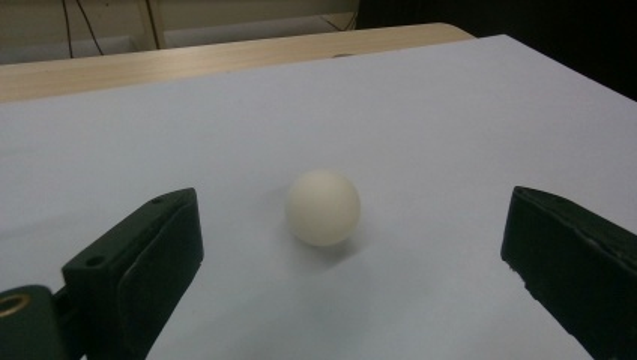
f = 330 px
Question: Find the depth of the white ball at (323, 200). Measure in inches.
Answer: ~6.2 inches

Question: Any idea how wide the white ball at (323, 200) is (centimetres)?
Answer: ~3.7 centimetres

